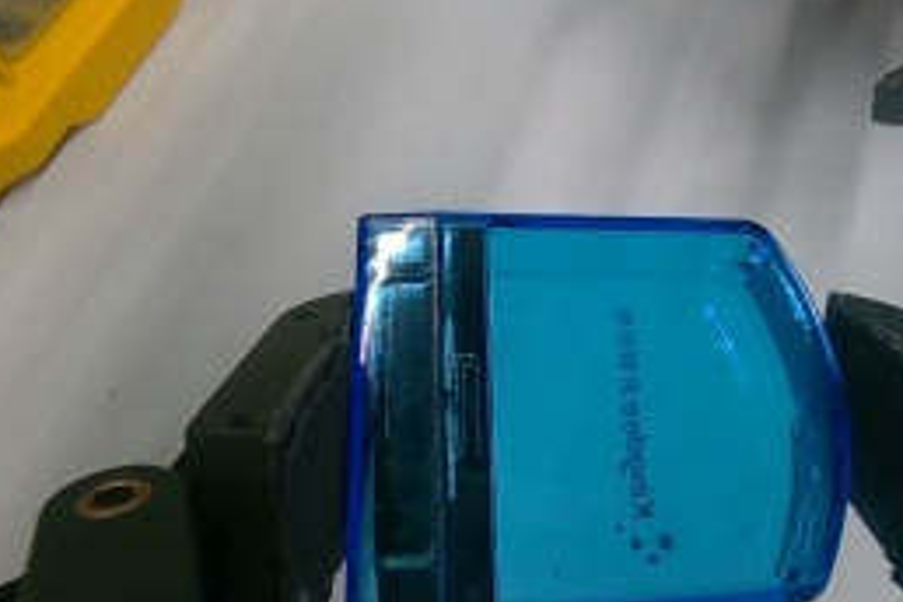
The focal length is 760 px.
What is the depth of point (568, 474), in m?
0.079
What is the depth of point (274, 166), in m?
0.234
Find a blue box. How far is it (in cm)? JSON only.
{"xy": [600, 421], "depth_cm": 8.1}
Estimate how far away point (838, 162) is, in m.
0.273
